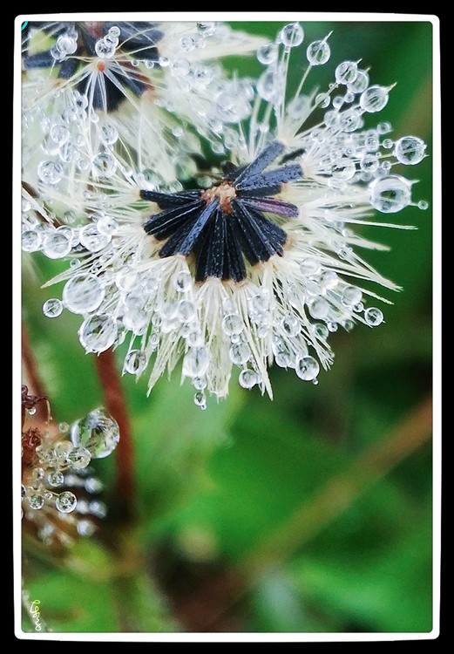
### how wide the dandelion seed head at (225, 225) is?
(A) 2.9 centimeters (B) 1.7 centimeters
(B) 1.7 centimeters

